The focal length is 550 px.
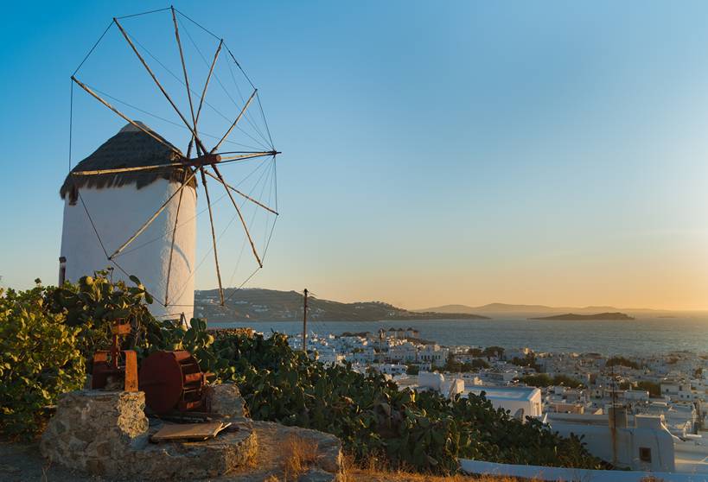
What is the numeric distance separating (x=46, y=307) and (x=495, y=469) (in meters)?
5.90

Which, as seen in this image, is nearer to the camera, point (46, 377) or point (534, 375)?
point (46, 377)

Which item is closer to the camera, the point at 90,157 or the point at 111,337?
the point at 111,337

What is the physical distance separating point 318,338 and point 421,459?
70041mm

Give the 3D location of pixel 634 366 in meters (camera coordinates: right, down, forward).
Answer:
(29.59, 13.25, 58.38)

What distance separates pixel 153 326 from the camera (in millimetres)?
7871

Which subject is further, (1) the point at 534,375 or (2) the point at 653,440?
(1) the point at 534,375

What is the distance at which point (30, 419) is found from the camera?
5.01 m

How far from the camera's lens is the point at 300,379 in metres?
8.60

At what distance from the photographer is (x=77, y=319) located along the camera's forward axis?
268 inches

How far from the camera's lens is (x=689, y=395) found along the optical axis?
36438mm

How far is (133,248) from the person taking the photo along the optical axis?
13.1 metres

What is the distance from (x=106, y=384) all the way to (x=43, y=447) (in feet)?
2.14

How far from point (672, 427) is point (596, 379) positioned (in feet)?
78.1

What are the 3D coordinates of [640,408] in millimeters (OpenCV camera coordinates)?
(12091, 7068, 23422)

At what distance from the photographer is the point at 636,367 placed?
57656 mm

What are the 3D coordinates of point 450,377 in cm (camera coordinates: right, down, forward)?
(587, 825, 3359)

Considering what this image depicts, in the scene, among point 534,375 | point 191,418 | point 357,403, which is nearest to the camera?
point 191,418

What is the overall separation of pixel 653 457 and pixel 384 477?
1013 centimetres

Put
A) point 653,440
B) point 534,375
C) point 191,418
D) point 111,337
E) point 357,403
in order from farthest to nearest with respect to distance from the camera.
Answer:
point 534,375
point 653,440
point 357,403
point 111,337
point 191,418

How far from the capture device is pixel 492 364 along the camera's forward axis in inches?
2261

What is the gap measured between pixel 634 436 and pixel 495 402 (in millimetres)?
6221

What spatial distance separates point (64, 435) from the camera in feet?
14.2
